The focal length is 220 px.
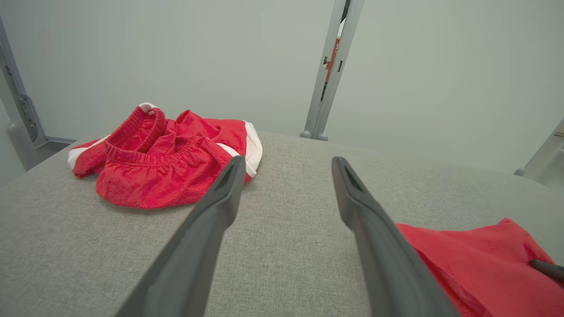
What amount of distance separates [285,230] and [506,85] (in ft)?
3.189

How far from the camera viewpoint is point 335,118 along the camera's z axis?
781 mm

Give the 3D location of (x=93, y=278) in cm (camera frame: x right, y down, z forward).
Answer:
(-16.2, 10.9, 17.3)

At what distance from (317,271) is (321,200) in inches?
3.88

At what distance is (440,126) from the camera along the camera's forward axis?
79.9cm

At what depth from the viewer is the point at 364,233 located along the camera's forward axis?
7.0cm

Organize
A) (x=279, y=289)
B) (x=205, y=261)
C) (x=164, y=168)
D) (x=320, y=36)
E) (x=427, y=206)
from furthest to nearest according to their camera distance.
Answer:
(x=320, y=36), (x=427, y=206), (x=164, y=168), (x=279, y=289), (x=205, y=261)

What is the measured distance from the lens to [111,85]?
2.307ft

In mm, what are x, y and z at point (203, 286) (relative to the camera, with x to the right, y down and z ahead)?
(-24, 41, 63)

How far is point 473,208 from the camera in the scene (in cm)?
33.7

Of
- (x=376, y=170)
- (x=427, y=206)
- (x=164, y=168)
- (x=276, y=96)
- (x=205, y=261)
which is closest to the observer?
(x=205, y=261)

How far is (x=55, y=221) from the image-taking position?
0.209m

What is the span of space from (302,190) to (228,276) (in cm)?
14.6

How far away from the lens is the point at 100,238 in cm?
20.2

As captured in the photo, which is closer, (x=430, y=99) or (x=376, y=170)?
(x=376, y=170)

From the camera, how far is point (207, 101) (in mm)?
741

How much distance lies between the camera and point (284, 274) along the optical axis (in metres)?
0.203

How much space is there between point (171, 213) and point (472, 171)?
612mm

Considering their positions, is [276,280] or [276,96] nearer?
[276,280]

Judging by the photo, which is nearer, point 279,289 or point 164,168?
point 279,289

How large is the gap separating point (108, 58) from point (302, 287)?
0.852 meters

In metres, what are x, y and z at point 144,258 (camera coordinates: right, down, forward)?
(-0.128, 0.101, 0.193)

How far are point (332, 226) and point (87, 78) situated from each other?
89.8 centimetres
